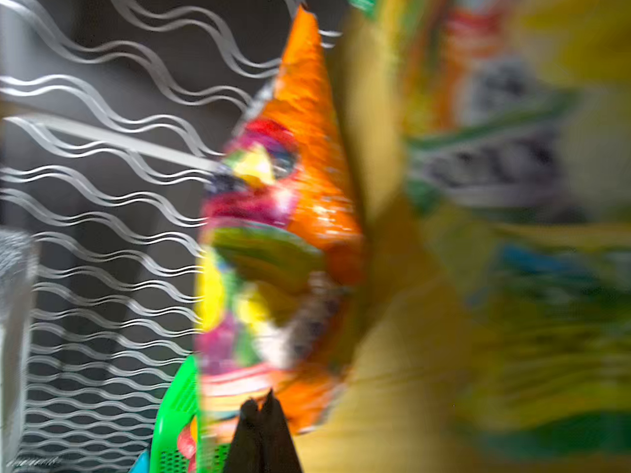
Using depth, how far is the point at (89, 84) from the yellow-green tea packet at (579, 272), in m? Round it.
roughly 0.30 m
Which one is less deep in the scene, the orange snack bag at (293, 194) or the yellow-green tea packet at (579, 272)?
the yellow-green tea packet
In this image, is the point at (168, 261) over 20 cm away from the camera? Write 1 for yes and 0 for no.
1
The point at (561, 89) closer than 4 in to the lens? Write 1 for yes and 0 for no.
1
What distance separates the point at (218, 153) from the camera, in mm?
roughly 304 mm
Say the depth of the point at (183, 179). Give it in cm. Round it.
roughly 31 cm
